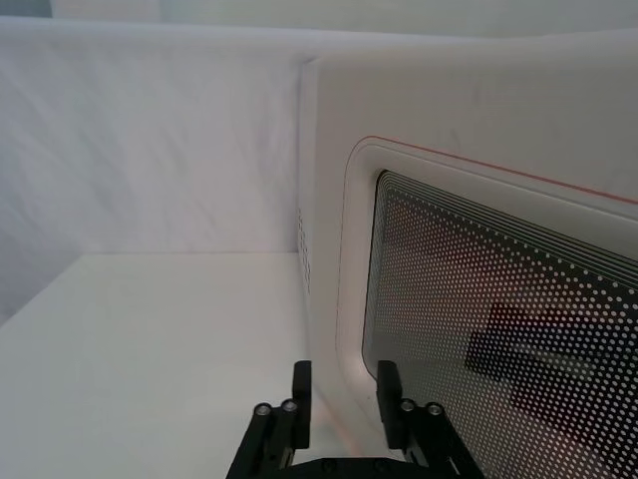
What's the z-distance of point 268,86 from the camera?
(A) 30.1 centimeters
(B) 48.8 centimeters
B

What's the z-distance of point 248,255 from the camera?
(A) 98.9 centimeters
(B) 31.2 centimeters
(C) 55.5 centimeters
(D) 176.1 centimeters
C

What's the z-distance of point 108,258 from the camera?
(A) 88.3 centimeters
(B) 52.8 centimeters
B

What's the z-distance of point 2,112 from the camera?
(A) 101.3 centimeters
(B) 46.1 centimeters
B

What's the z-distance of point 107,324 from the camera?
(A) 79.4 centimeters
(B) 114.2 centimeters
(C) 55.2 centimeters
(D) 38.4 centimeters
D

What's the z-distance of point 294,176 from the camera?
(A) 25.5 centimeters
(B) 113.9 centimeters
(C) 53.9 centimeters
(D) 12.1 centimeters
C

